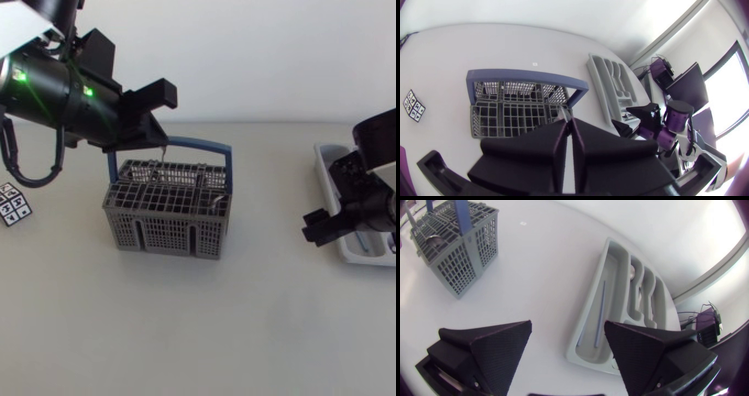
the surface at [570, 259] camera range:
32.1 centimeters.
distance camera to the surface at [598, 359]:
21.5 centimeters.
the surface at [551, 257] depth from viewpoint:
30.1 centimeters.
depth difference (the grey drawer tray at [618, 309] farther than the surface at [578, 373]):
5.9 centimeters.
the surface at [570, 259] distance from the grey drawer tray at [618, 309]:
17.7 centimeters.
